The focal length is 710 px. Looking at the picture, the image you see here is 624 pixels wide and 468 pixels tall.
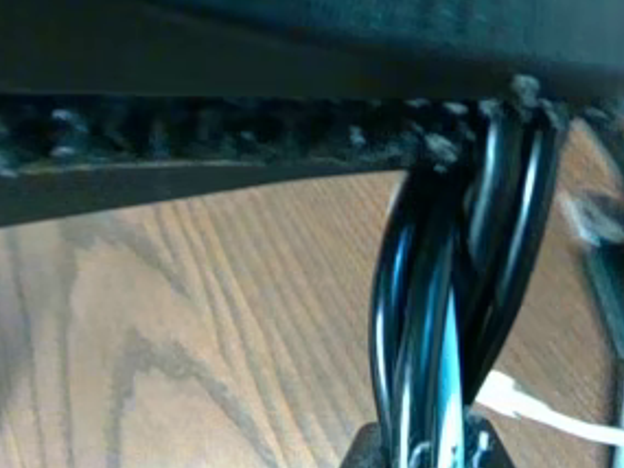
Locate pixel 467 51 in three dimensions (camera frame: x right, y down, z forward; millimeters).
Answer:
(13, -15, 58)

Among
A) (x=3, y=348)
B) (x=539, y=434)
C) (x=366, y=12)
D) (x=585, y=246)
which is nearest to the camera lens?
(x=366, y=12)

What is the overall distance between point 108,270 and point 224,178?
0.309 metres

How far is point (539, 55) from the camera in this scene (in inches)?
2.47

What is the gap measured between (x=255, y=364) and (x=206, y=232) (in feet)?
0.255

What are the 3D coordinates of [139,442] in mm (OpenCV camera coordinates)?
(-72, 89, 313)

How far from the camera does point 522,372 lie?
0.261 m

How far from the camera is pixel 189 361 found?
1.060 feet

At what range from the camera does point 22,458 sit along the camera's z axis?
1.092 feet

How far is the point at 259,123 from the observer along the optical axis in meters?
0.065

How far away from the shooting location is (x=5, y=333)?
37.4 cm

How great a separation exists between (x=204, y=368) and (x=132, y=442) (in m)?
0.043

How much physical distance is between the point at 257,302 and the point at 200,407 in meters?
0.051

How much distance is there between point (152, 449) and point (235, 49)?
28.7cm

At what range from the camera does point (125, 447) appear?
0.314 metres

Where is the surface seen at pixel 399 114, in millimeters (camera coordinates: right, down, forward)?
(9, -12, 71)

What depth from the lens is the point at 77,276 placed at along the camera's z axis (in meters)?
0.375

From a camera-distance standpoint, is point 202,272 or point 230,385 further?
point 202,272

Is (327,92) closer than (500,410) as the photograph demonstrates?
Yes

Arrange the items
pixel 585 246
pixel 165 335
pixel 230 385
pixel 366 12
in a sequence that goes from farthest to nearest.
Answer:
1. pixel 165 335
2. pixel 230 385
3. pixel 585 246
4. pixel 366 12

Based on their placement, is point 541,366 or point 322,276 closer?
point 541,366

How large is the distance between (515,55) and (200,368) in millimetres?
277

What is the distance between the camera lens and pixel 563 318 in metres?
0.264
